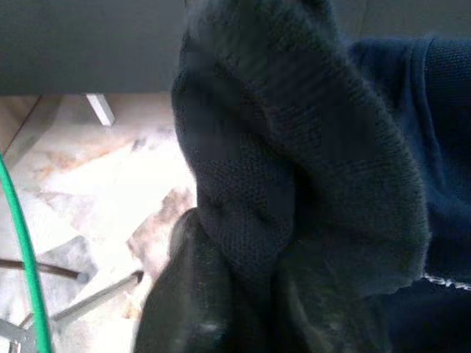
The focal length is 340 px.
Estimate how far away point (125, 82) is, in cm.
87.2
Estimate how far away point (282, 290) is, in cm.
6.3
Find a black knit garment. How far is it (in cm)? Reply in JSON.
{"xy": [291, 143], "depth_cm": 6.5}
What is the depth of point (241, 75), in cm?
6.1
